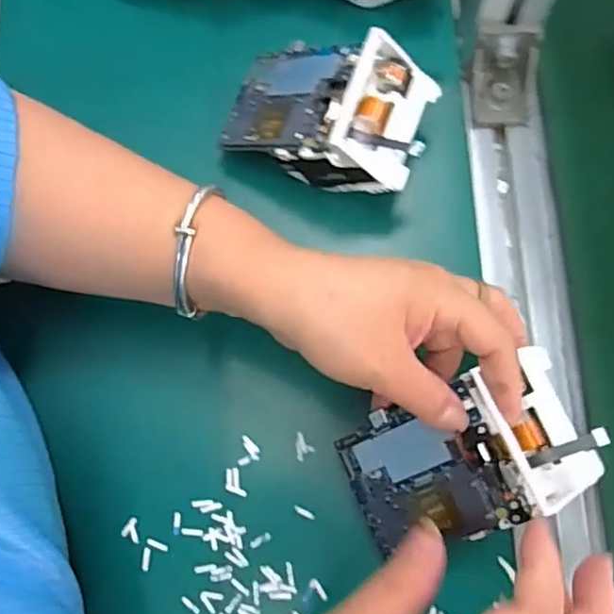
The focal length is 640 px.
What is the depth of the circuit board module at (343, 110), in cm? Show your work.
Edges: (235, 98), (440, 96)
True size ≈ 11.7 cm
Size in the image = sqrt((440 - 235)^2 + (98 - 96)^2) = 205 px
Distance = focal length * true size / size in the image = 640 * 11.7 / 205 = 36.5 cm
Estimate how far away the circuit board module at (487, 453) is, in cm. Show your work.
Edges: (370, 533), (606, 432)
True size ≈ 12.8 cm
Size in the image = sqrt((606 - 370)^2 + (533 - 432)^2) = 257 px
Distance = focal length * true size / size in the image = 640 * 12.8 / 257 = 31.9 cm
